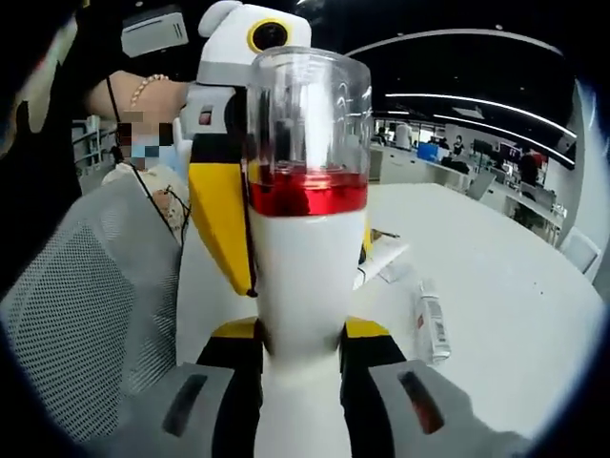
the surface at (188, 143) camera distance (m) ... 0.083
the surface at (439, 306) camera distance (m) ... 0.181
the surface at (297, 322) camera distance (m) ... 0.073
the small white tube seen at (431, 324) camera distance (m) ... 0.162
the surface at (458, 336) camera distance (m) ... 0.165
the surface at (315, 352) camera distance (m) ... 0.083
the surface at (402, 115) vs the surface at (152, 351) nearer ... surface at (152, 351)
